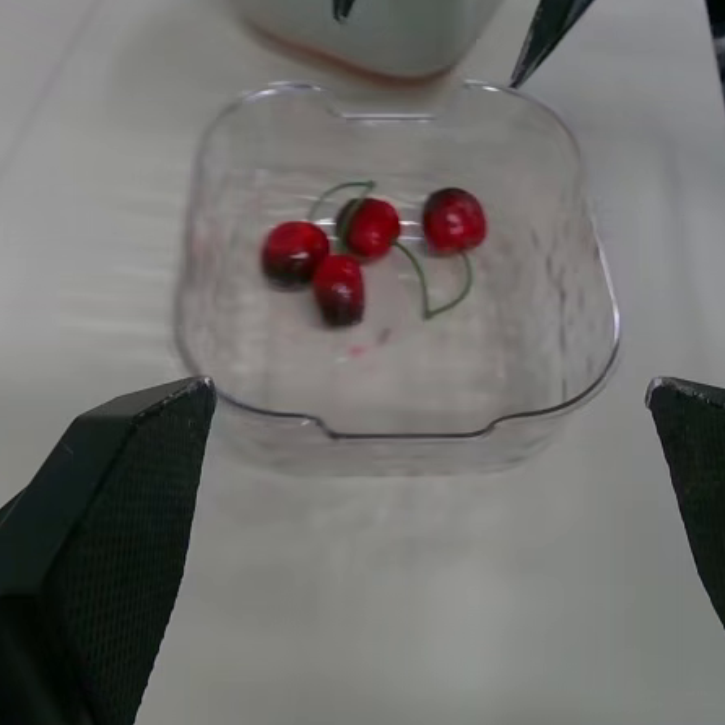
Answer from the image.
Find the true width of the cherry at (295, 249). Use a full sentence. -> The cherry at (295, 249) is approximately 1.1 inches in width.
How far from the camera would you say the cherry at (295, 249) is? Use a full sentence. -> The cherry at (295, 249) sits 11.2 inches from the camera.
Find the distance between the bowl at (467, 390) and the cherry at (295, 249). Use a full sentence. -> The straight-line distance between the bowl at (467, 390) and the cherry at (295, 249) is 3.9 inches.
